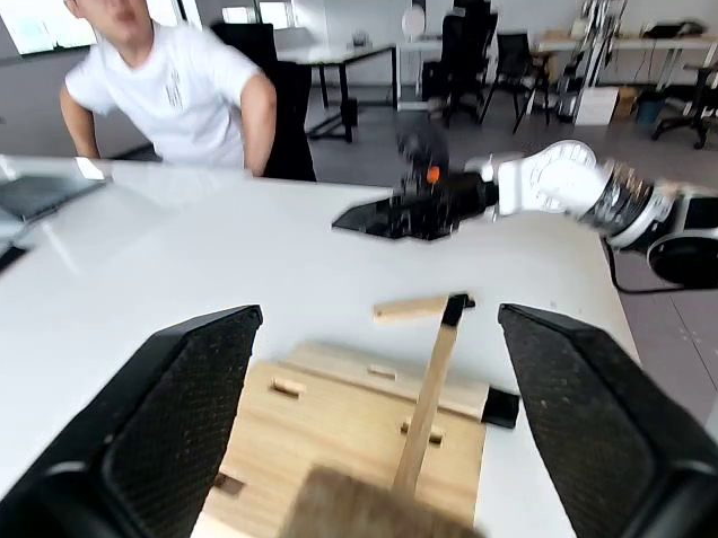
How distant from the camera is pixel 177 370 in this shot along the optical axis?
6.1 centimetres

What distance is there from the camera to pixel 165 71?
1.051m

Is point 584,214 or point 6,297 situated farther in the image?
point 6,297

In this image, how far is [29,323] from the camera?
1.564 feet

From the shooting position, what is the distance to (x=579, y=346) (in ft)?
0.206

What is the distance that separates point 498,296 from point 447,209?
16.6 cm

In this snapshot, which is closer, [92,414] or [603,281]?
[92,414]

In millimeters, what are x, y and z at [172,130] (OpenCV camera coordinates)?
(-600, -444, 1160)

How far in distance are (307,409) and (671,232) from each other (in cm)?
37.9

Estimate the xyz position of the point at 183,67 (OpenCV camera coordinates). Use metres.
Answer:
(-0.504, -0.579, 1.048)

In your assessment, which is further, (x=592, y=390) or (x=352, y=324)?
(x=352, y=324)

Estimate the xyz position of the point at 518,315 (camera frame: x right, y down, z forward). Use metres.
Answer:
(0.042, 0.012, 0.087)

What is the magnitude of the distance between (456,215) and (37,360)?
514mm

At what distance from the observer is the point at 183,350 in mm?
64

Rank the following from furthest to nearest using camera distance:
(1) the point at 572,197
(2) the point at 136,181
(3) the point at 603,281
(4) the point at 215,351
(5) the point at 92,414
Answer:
(2) the point at 136,181, (3) the point at 603,281, (1) the point at 572,197, (4) the point at 215,351, (5) the point at 92,414

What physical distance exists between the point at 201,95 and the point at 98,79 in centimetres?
34.5

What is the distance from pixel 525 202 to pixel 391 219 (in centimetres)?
14.7

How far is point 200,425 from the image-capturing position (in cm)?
6.7

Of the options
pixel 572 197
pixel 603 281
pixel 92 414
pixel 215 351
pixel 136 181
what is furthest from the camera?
pixel 136 181

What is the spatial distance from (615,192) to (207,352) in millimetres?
394

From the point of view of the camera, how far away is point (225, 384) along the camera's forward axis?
79 millimetres

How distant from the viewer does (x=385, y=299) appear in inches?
17.84

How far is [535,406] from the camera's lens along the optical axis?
7.7cm
